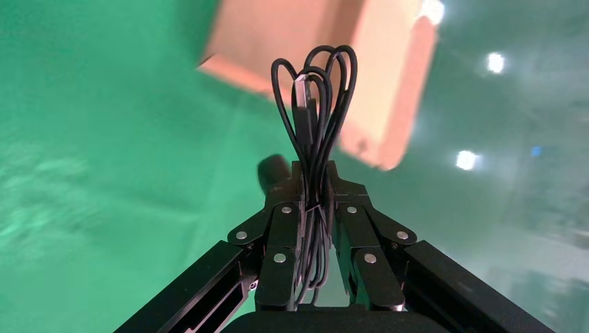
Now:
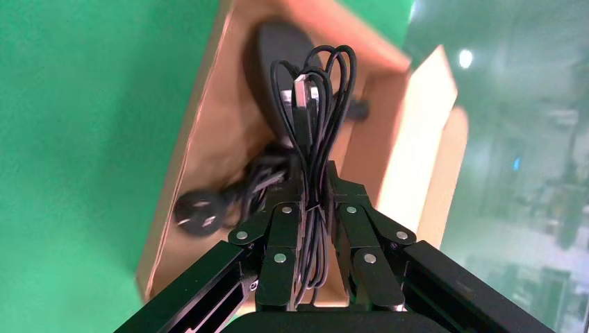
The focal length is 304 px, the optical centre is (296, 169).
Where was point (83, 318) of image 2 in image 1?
[175, 64]
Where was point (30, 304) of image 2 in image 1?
[152, 42]
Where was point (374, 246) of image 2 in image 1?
on the gripper
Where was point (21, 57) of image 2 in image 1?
out of view
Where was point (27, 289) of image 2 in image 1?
[152, 33]
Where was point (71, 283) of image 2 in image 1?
[172, 39]
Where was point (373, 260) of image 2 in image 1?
on the gripper
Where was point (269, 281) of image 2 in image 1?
on the gripper
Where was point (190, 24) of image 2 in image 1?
out of view
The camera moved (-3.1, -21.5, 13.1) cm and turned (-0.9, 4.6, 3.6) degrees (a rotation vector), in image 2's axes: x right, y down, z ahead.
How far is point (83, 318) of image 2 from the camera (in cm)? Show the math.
Match in image 1: (175, 64)
Lens distortion: small
Corrected for the turn = (175, 64) rotated by (0.9, -4.6, -3.6) degrees = (138, 64)
Disparity in y = 64 - 318 = -254 px
Pixels from centre = 64 - 169 = -105 px
Depth = (focal length * move down - pixels from centre * move ahead) / disparity = (304 * (-21.5) - (-105) * 13.1) / (-254) = (-6536 - (-1375.5)) / (-254) = -5160.5 / (-254) = 20.3 cm
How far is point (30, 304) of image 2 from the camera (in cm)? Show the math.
Match in image 1: (152, 42)
Lens distortion: small
Corrected for the turn = (152, 42) rotated by (0.9, -4.6, -3.6) degrees = (111, 41)
Disparity in y = 41 - 304 = -263 px
Pixels from centre = 41 - 169 = -128 px
Depth = (focal length * move down - pixels from centre * move ahead) / disparity = (304 * (-21.5) - (-128) * 13.1) / (-263) = (-6536 - (-1676.8)) / (-263) = -4859.2 / (-263) = 18.5 cm
